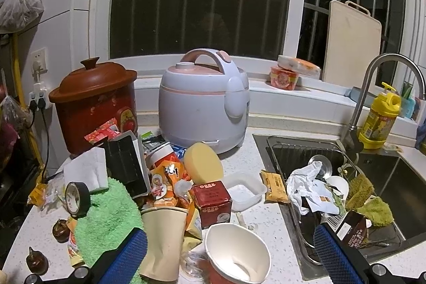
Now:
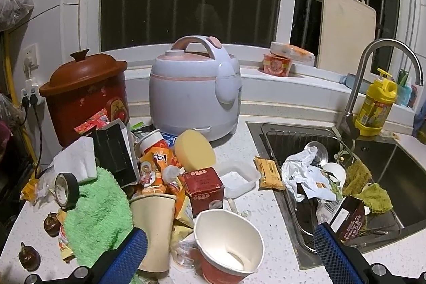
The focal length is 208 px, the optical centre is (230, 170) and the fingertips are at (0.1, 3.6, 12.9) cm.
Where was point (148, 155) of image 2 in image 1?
[159, 168]
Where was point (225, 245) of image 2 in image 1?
[232, 256]
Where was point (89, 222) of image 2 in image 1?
[101, 231]
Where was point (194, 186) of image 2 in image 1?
[203, 198]
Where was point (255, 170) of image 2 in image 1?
[261, 184]
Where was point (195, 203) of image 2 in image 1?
[204, 215]
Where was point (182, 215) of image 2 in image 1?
[191, 227]
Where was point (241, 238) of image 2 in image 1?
[248, 250]
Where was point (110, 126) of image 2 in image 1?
[121, 137]
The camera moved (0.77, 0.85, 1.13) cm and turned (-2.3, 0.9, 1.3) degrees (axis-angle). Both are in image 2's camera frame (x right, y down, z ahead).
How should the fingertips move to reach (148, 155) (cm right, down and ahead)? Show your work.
Match in image 1: (159, 168)
Lens distortion: small
Without the rotation = (159, 168) rotated by (2.3, -0.9, -1.3) degrees = (155, 161)
Shift in x = 155 - 148 = 7 px, too small to triangulate
Depth ≈ 25.9 cm
Right of the camera ≈ -10.8 cm
Down from the camera ≈ -2.1 cm
Offset = (right, down, depth) - fingertips = (-10.8, -2.1, 25.9) - (0.1, 3.6, 12.9) = (-10.9, -5.7, 13.0) cm
Is that point where the fingertips would close? no
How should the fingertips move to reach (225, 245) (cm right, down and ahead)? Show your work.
Match in image 1: (232, 256)
Lens distortion: small
Without the rotation = (232, 256) rotated by (2.3, -0.9, -1.3) degrees = (231, 246)
Shift in x = 231 - 225 = 6 px, too small to triangulate
Depth ≈ 23.6 cm
Right of the camera ≈ -0.6 cm
Down from the camera ≈ 8.9 cm
Offset = (right, down, depth) - fingertips = (-0.6, 8.9, 23.6) - (0.1, 3.6, 12.9) = (-0.7, 5.3, 10.7) cm
Is that point where the fingertips would close? no
